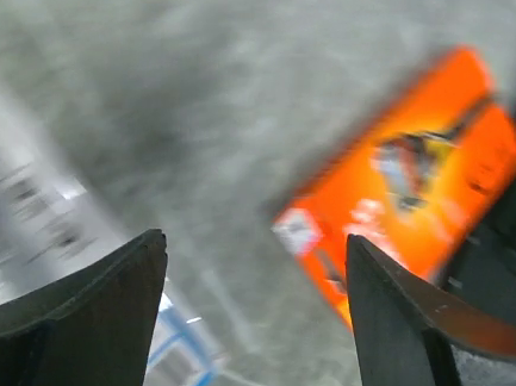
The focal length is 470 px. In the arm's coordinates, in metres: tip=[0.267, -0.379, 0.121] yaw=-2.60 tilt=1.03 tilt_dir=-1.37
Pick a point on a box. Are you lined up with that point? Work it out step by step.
Box: at (414, 184)
Spot straight below the gripper: (161, 231)
Error right in the picture ≈ 0.159 m
Error up in the picture ≈ 0.031 m
Picture right, in the arm's axes = (cos(yaw), sin(yaw)) = (cos(-2.60), sin(-2.60)) = (-0.857, -0.516)
Picture up, in the arm's axes = (-sin(yaw), cos(yaw)) = (0.516, -0.857)
Move = error right × picture right + error up × picture up = 0.159 × (-0.857, -0.516) + 0.031 × (0.516, -0.857) = (-0.120, -0.109) m
New position = tip + move = (0.267, -0.379) + (-0.120, -0.109) = (0.147, -0.488) m
Length of the move = √((-0.120)² + (-0.109)²) = 0.162 m
Lined up (within 0.02 m)? 0.162 ≥ 0.02, so no
